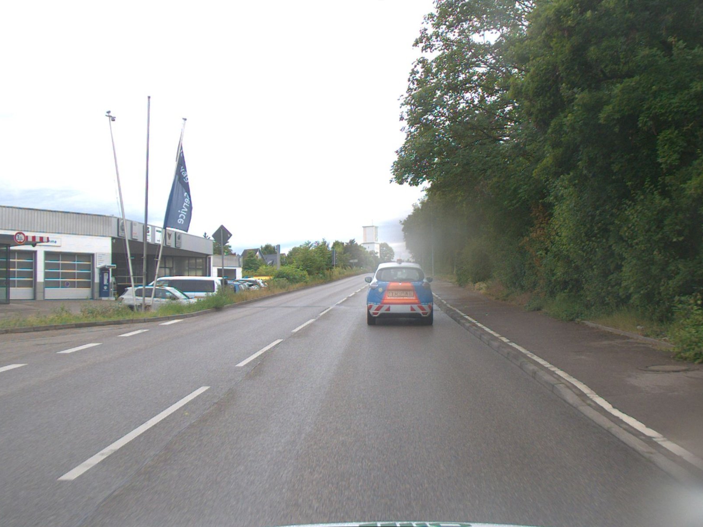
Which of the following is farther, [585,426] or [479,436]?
[585,426]

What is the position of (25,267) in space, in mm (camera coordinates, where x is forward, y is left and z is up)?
(45386, 20448, -229)

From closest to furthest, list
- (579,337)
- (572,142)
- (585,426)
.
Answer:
1. (585,426)
2. (579,337)
3. (572,142)

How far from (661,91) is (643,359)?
4287mm

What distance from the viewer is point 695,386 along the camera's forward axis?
26.0 feet

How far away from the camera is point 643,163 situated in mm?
12551

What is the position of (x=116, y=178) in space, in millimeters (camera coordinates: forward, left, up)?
(25664, 8383, 2886)

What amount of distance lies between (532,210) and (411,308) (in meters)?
9.07

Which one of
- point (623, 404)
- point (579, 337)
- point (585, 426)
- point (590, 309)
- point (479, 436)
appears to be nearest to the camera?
point (479, 436)

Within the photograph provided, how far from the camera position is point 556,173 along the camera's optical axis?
1489 centimetres

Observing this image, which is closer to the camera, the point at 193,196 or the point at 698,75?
the point at 698,75

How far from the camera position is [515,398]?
8.19 m

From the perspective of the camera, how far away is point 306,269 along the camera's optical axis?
58.7m

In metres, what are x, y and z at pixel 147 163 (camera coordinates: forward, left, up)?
(24.09, 6.84, 3.21)

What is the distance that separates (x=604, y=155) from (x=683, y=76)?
2243 mm

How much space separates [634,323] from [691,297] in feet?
5.87

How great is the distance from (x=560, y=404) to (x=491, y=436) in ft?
6.05

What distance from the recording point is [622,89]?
1140 cm

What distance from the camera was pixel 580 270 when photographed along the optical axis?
17.6 m

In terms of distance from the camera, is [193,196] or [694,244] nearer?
[694,244]

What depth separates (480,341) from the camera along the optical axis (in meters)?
14.2

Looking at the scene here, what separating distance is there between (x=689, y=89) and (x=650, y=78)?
2.04ft

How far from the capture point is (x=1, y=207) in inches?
1749
